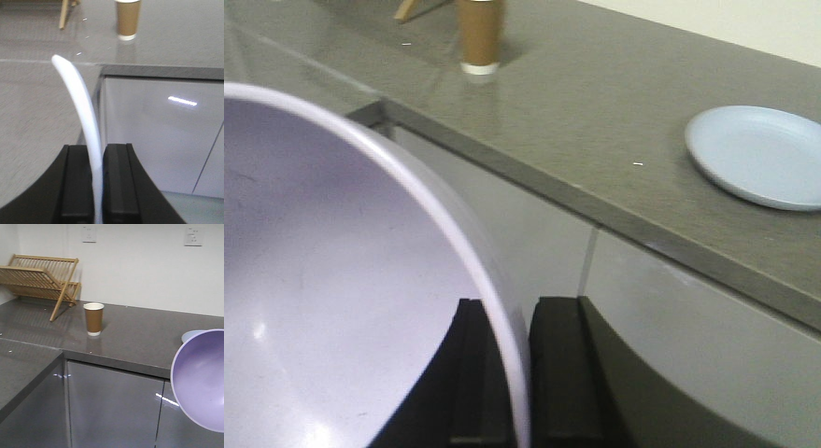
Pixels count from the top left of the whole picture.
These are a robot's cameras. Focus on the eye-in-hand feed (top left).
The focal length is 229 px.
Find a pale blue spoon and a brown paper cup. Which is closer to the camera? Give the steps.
Pale blue spoon: at (83, 105), depth ≈ 10.3 cm
Brown paper cup: at (128, 19), depth ≈ 76.7 cm
Compare the depths: 10.3 < 76.7
Closer: pale blue spoon
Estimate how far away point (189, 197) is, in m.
1.174
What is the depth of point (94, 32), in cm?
87.9
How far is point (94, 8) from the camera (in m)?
1.080
